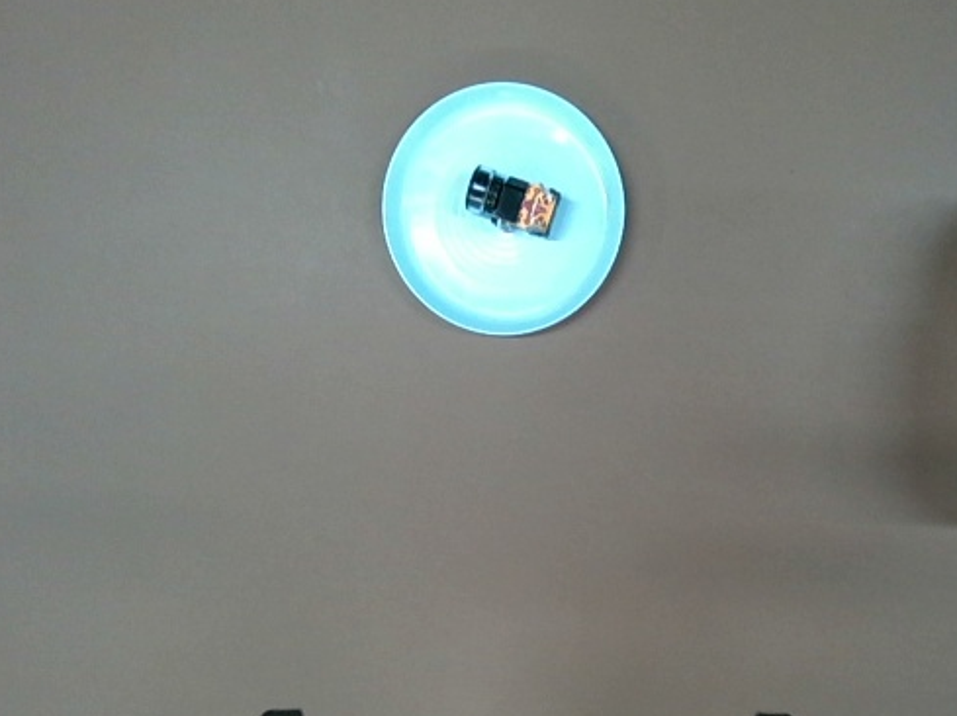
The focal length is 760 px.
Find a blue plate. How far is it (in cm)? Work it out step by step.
Location: (490, 282)
Edge pixels: (502, 83), (502, 333)
Size in the image = 333 - 83 = 250 px
True size ≈ 18.5 cm
Distance from the camera = focal length * true size / size in the image = 760 * 18.5 / 250 = 56.2 cm
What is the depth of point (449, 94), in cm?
57.9
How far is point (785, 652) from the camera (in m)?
0.651
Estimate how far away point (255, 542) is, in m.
0.650
